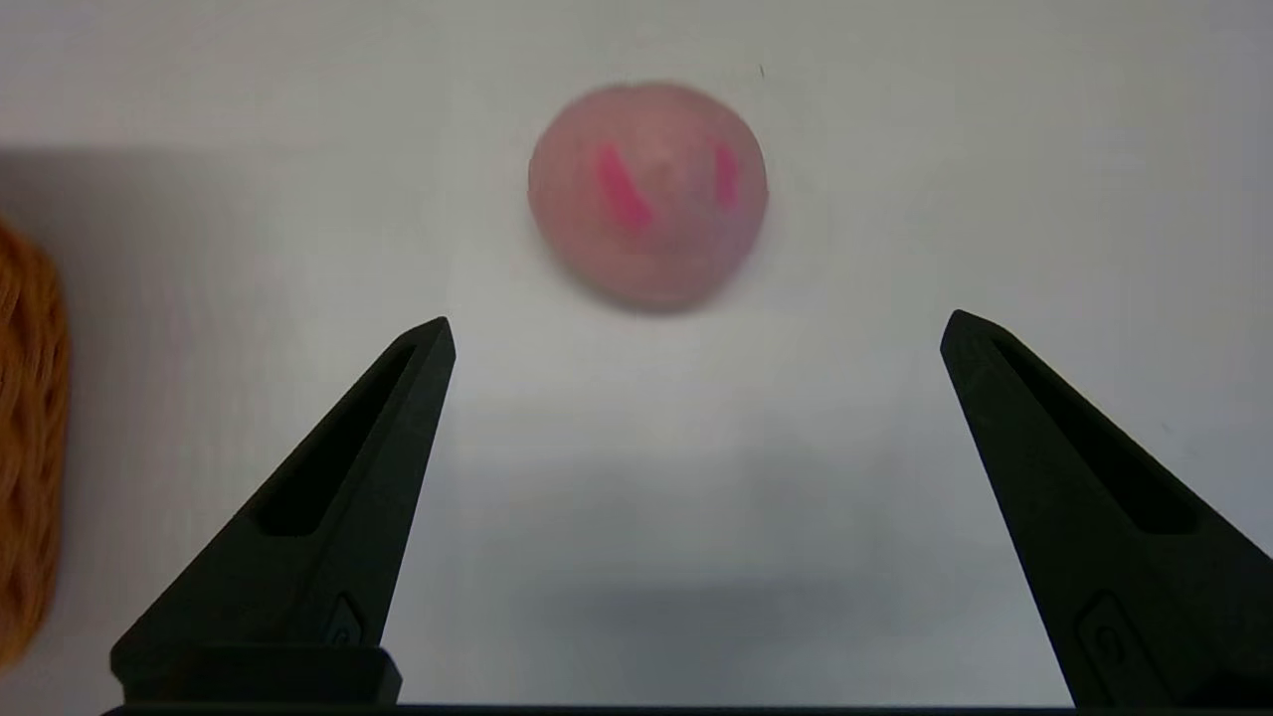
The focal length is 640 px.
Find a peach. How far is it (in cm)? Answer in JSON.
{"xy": [647, 194], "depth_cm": 15.7}
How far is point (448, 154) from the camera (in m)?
0.201
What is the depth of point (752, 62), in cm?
21.4
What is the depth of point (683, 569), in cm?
19.1
